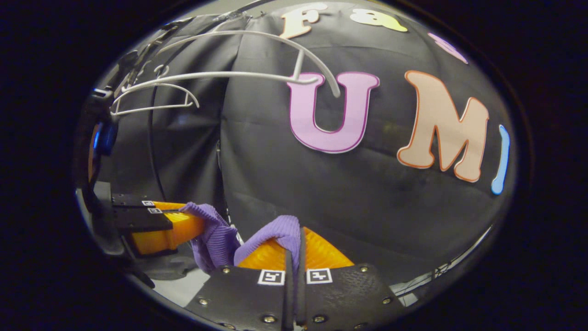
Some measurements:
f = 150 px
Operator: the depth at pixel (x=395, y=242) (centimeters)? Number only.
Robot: 37.8
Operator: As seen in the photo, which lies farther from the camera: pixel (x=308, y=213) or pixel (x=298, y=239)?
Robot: pixel (x=308, y=213)
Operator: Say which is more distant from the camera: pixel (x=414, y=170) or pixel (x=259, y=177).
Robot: pixel (x=259, y=177)
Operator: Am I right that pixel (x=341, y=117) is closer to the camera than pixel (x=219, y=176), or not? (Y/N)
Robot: Y
